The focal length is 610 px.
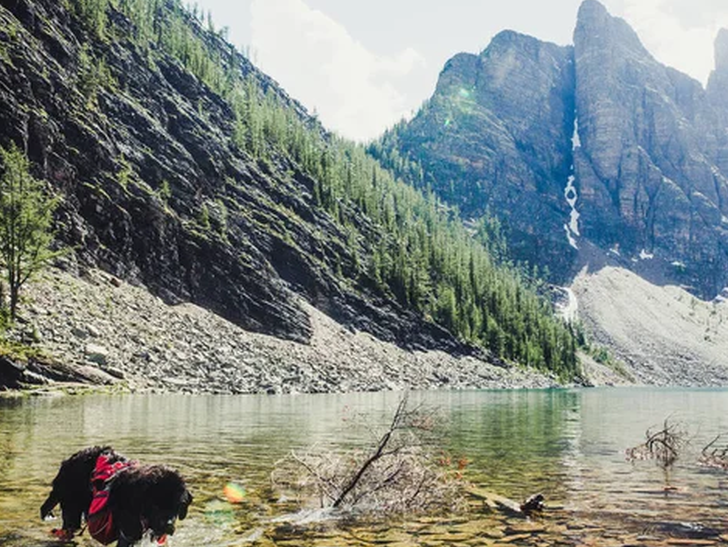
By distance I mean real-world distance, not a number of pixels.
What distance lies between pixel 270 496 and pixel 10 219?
51.9 m

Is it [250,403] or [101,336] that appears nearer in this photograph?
[250,403]

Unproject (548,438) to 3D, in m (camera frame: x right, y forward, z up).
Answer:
(8.18, 27.20, -7.33)

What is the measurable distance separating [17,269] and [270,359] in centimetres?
3151

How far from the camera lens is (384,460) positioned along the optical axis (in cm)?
1276

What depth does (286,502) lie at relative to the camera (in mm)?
12212

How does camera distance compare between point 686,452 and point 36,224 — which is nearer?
point 686,452

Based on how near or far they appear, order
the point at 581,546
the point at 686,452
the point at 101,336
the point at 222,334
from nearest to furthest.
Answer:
the point at 581,546
the point at 686,452
the point at 101,336
the point at 222,334

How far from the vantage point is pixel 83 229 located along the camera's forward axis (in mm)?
75854

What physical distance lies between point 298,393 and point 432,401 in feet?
49.0

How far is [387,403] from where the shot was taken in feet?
170

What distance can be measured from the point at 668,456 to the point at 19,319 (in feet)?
156

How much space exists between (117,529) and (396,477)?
5562 mm

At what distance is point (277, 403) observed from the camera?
47323 mm

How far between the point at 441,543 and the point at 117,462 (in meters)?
4.95

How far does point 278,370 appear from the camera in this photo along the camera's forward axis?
72.1 m

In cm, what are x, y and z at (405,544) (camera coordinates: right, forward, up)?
(62, 904, -402)

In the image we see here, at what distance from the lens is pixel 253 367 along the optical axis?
69.2 meters

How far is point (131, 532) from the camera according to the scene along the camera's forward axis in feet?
26.9

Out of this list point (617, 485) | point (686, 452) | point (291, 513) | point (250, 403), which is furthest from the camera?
point (250, 403)

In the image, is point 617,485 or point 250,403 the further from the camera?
point 250,403

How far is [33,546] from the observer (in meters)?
8.51

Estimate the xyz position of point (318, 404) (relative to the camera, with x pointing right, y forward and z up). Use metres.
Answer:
(-3.52, 47.67, -10.23)
